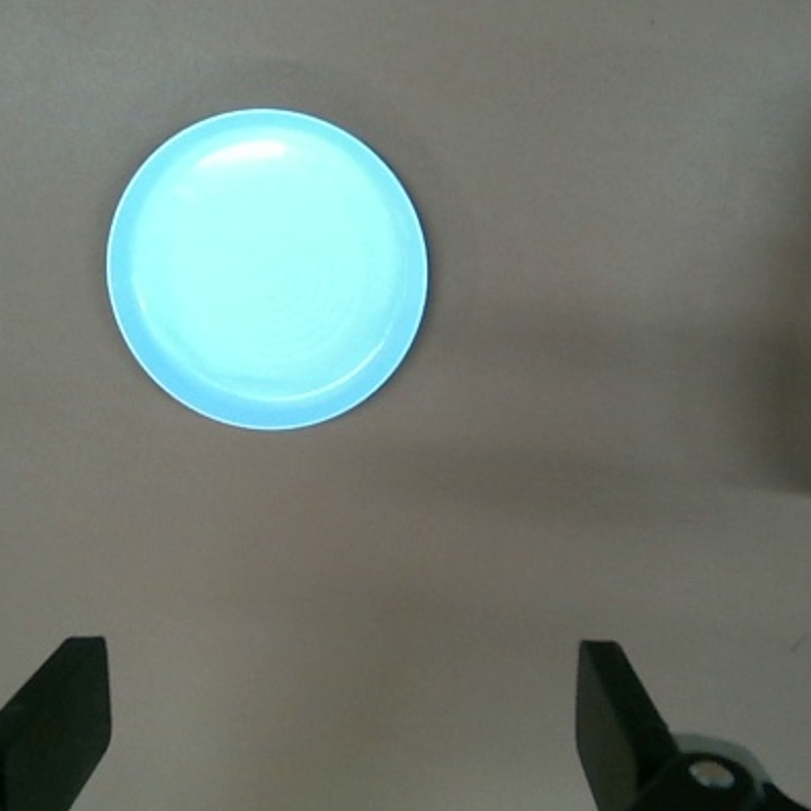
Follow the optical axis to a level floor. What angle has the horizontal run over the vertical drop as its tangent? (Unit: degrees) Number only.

15

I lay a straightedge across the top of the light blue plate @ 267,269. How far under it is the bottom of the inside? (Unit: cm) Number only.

1.2

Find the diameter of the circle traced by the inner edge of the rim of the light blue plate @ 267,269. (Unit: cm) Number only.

17.4

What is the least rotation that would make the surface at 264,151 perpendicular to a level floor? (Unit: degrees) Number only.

82

